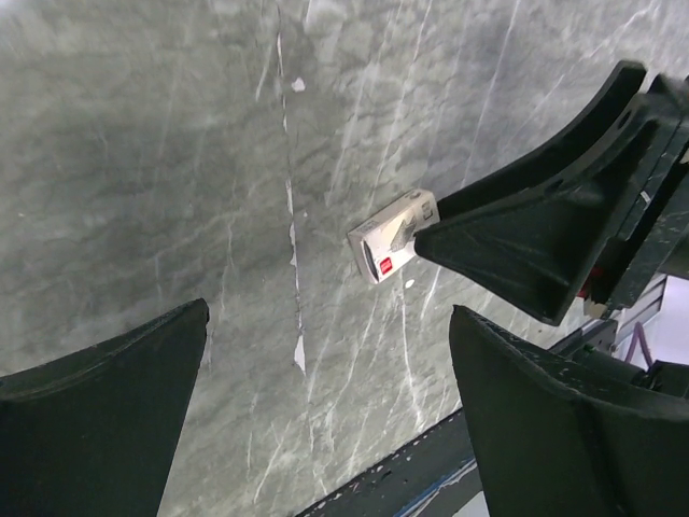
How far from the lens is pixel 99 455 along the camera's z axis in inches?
3.32

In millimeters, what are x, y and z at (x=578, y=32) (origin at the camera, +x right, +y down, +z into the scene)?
(186, -180, 328)

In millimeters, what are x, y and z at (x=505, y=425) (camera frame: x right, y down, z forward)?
(38, 38, 97)

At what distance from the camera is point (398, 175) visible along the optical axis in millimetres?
248

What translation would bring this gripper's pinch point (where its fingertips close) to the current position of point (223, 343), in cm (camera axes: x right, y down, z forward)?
(-5.2, 2.2, 5.6)

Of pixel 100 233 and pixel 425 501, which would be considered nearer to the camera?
pixel 100 233

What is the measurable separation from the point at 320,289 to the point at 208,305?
0.06 m

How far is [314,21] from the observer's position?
0.19 m

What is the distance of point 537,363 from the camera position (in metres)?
0.09

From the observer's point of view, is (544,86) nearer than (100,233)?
No

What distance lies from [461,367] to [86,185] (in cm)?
14.7

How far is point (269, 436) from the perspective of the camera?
0.781ft

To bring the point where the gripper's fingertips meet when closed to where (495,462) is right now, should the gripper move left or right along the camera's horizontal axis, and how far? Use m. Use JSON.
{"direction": "right", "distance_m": 0.043}

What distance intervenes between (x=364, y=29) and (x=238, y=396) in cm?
19.8

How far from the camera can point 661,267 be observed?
17.8cm

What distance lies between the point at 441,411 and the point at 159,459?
0.28 metres

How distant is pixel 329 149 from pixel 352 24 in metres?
0.06

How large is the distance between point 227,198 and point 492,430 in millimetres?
141

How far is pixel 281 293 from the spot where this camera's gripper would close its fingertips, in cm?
7.4

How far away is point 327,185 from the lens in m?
0.22

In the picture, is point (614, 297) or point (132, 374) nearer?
point (132, 374)

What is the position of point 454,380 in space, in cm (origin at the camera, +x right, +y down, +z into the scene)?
(9.1, 9.8, 34.3)

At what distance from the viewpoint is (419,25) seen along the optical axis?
0.23m

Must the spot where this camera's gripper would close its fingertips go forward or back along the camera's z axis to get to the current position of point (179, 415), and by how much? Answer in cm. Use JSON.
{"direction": "back", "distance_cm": 2.4}

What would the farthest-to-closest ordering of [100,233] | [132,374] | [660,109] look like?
[100,233] → [660,109] → [132,374]

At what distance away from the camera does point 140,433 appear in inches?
4.00

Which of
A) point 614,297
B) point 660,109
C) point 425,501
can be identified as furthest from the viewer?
point 425,501
